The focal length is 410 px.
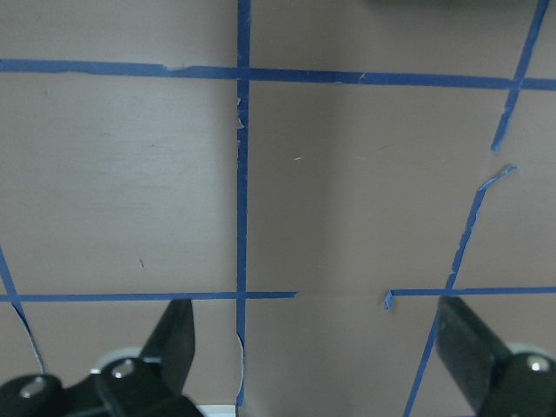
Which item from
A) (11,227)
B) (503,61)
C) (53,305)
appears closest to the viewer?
(503,61)

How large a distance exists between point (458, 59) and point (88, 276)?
40.6 centimetres

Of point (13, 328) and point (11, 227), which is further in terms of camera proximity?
point (13, 328)

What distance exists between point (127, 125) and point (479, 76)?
304 mm

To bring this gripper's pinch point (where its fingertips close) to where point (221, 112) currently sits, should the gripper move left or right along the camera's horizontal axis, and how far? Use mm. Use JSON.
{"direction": "left", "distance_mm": 66}

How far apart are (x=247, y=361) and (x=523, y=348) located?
1.176 feet

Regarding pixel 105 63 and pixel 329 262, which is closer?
pixel 105 63

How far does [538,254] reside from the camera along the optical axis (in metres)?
0.45

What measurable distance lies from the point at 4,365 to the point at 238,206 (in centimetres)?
34.8

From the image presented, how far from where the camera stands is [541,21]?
0.33 meters

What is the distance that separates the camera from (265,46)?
0.32 meters

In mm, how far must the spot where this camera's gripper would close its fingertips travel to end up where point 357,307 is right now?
330

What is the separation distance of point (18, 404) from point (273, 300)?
37.7 cm

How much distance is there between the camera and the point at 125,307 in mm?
441

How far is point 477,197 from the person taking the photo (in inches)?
16.18

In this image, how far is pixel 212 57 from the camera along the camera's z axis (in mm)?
324

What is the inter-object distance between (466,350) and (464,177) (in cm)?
31.3

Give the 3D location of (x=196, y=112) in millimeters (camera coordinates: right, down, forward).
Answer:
(-75, -80, 344)

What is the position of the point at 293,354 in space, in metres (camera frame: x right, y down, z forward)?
(0.010, 0.183, 0.503)

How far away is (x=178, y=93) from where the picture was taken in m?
0.34

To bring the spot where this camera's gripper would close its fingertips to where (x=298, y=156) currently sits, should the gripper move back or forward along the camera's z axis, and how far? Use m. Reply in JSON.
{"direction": "forward", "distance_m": 0.214}

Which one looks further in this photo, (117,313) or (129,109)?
(117,313)

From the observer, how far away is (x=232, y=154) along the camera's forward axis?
366 millimetres

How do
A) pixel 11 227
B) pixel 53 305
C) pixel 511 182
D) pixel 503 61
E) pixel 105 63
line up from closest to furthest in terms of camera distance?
pixel 105 63
pixel 503 61
pixel 11 227
pixel 511 182
pixel 53 305

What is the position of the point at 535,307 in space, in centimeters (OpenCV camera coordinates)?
(30.7, 12.2, 49.7)

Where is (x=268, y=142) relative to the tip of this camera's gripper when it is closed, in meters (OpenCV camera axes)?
(-0.026, -0.096, 0.204)

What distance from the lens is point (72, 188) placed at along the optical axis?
0.37 meters
